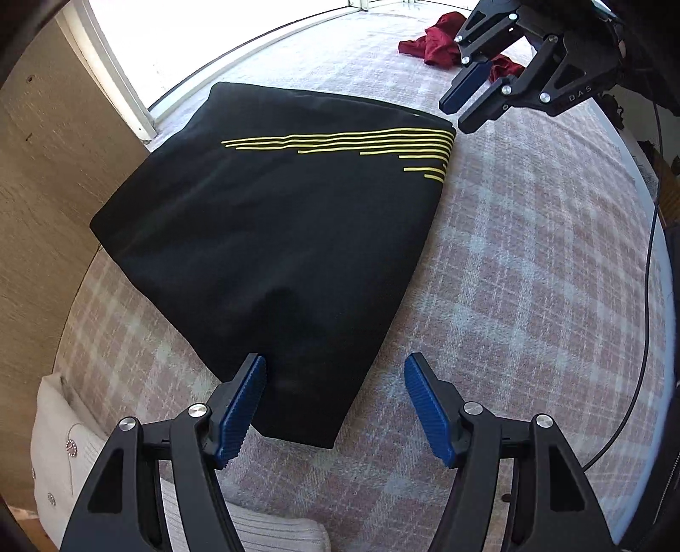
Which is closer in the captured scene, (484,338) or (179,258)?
(484,338)

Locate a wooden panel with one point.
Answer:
[43,170]

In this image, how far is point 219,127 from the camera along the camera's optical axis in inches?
6.88

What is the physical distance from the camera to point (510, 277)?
121mm

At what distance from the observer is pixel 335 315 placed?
4.54 inches

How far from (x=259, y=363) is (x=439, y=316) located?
86mm

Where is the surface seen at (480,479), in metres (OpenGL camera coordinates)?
(0.035, -0.046, -0.043)

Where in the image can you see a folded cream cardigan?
(64, 459)

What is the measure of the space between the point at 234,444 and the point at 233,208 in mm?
127

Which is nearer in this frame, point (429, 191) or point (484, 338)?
point (484, 338)

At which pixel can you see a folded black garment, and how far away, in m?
(276, 234), 0.135 m

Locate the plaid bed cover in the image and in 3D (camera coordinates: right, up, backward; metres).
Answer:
(531, 276), at (0.111, 0.006, -0.118)

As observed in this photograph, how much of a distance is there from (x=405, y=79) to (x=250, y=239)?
23.1cm

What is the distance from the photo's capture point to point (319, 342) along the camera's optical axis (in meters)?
0.113

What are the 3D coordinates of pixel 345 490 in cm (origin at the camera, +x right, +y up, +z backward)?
(0.4, -9.3, -9.4)

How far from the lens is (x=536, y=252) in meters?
0.123

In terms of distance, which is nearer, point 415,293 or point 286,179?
point 415,293

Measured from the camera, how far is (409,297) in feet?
0.408

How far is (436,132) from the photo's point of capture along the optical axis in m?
0.150

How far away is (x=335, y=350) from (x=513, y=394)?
0.300ft

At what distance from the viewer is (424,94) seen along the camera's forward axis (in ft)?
0.611
